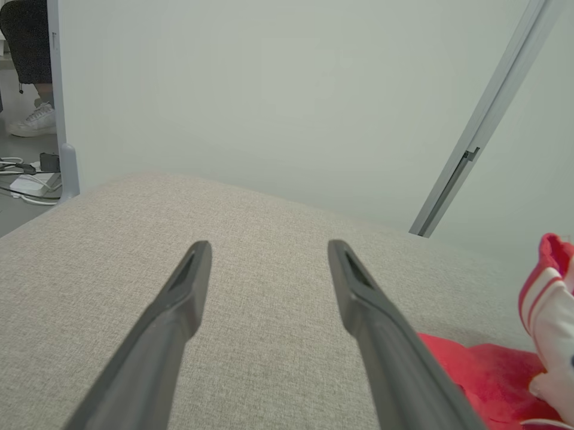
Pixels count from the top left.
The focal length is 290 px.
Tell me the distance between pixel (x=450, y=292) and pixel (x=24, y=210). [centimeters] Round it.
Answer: 115 cm.
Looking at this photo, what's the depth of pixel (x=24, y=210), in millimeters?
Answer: 868 mm.
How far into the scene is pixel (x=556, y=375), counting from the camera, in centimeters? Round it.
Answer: 19 cm.
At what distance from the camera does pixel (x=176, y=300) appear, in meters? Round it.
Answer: 0.07 m.
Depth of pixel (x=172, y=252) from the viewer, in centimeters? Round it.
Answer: 28 cm.
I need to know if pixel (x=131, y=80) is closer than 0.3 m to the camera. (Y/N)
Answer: N.
